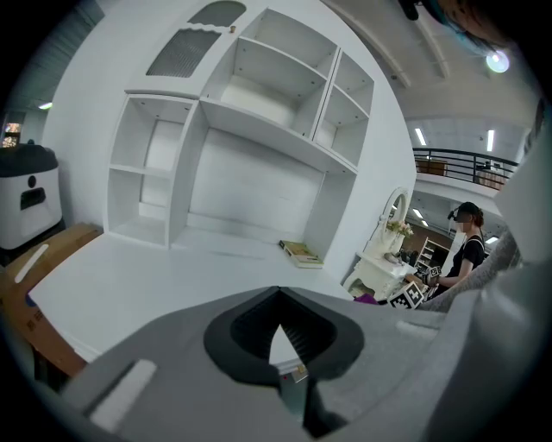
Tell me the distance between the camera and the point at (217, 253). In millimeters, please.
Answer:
476 mm
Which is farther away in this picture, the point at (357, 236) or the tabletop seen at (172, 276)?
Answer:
the point at (357, 236)
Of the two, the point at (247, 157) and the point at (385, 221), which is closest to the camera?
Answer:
the point at (247, 157)
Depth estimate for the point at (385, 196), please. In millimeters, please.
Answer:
1092 mm
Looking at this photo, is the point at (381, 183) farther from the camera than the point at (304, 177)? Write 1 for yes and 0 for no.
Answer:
1
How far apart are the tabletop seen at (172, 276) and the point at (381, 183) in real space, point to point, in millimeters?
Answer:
1558 mm
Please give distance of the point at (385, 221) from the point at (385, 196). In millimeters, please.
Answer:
262 mm
